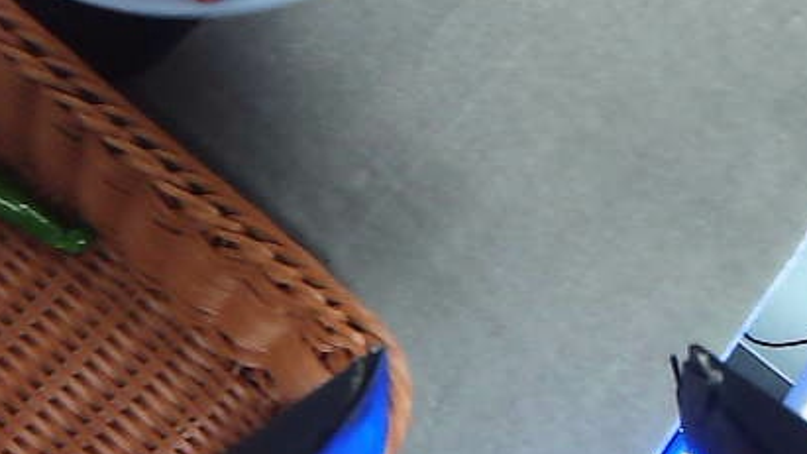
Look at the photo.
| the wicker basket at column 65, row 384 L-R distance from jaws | left: 16 cm |
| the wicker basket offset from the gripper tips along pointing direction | 15 cm |
